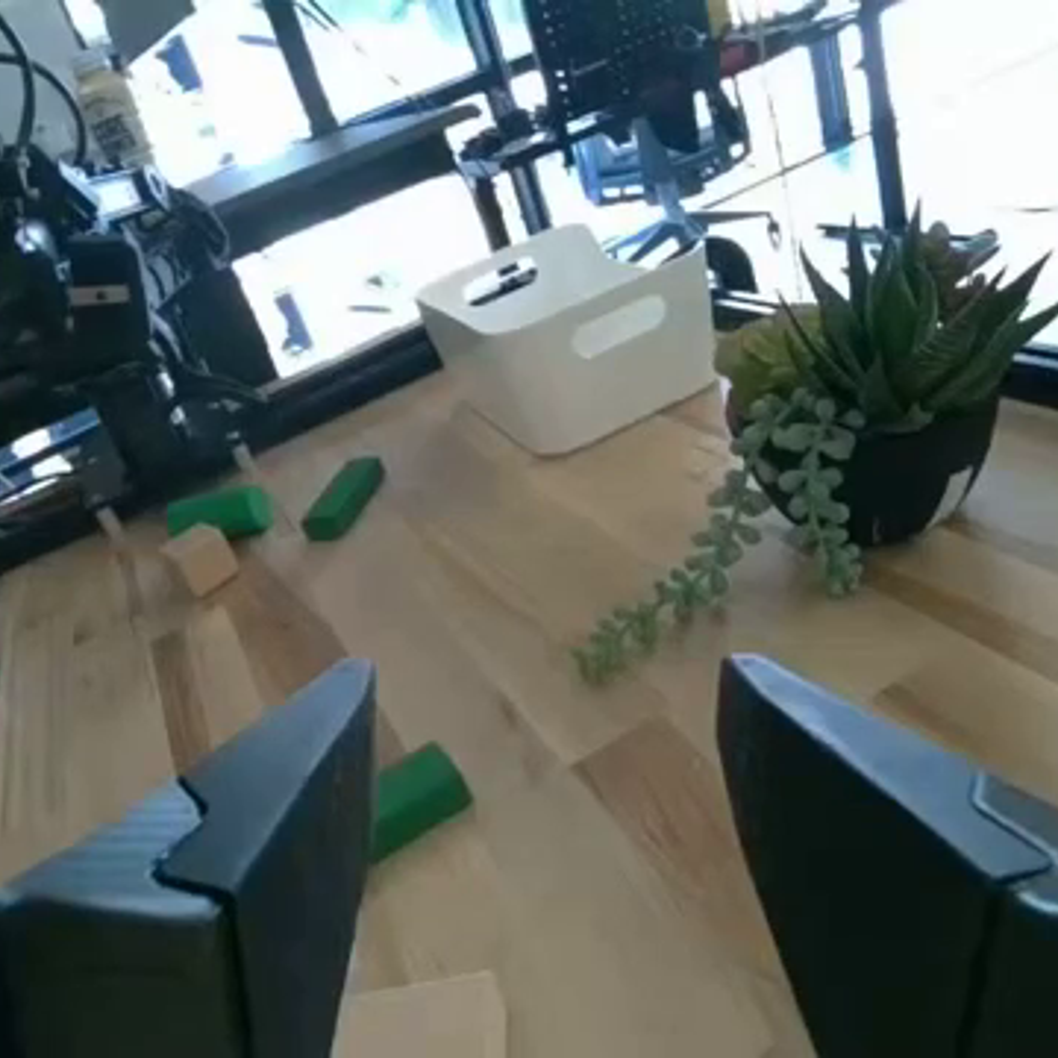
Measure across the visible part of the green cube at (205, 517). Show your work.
Actual size ≈ 6.7 cm
Endpoints: (169, 524), (270, 507)
Size in pixels = sqrt((270 - 169)^2 + (524 - 507)^2) = 102 px
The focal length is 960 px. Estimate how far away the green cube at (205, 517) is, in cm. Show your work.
Distance = focal length * actual size / size in pixels = 960 * 6.7 / 102 = 63.1 cm
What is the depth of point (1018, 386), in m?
0.450
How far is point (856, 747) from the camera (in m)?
0.080
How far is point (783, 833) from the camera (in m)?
0.088
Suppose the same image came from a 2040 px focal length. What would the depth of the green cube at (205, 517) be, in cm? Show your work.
Distance = focal length * actual size / size in pixels = 2040 * 6.7 / 102 = 134.0 cm
